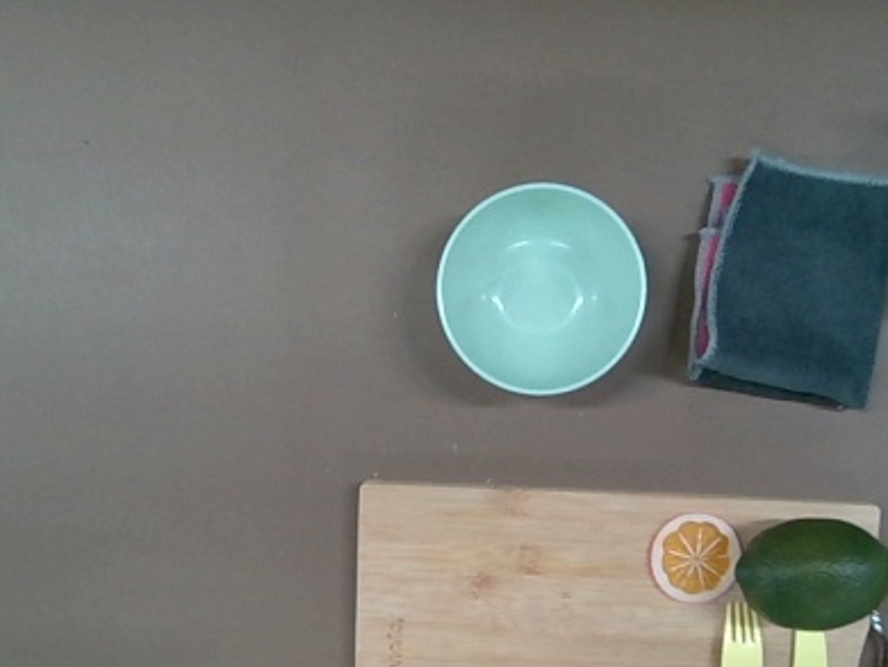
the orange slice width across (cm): 5.4
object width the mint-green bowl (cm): 12.2
